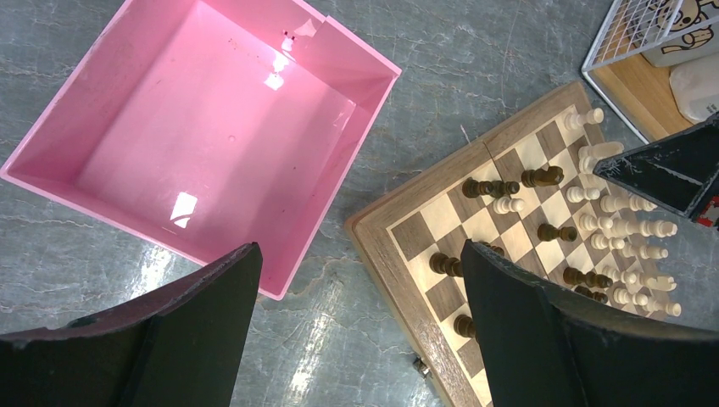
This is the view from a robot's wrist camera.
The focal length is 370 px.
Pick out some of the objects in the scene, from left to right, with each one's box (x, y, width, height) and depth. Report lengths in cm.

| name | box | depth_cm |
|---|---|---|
| pink plastic bin | [0, 0, 401, 299] | 26.4 |
| wooden chessboard | [346, 82, 312, 325] | 29.4 |
| dark brown chess piece | [430, 253, 33, 24] | 29.8 |
| dark brown chess piece | [462, 178, 32, 20] | 30.9 |
| dark brown chess piece | [490, 181, 30, 17] | 31.4 |
| white chess piece | [492, 197, 34, 18] | 31.7 |
| dark brown chess piece | [521, 166, 43, 21] | 31.0 |
| dark brown chess piece | [538, 224, 40, 18] | 33.9 |
| dark brown chess piece | [563, 267, 50, 21] | 35.0 |
| white chess piece | [565, 109, 40, 21] | 35.9 |
| white chess piece | [577, 214, 36, 17] | 35.9 |
| white chess piece | [590, 233, 36, 17] | 36.6 |
| white chess piece | [613, 288, 36, 18] | 37.7 |
| white chess piece | [639, 273, 38, 19] | 36.3 |
| white chess piece | [643, 298, 39, 18] | 37.2 |

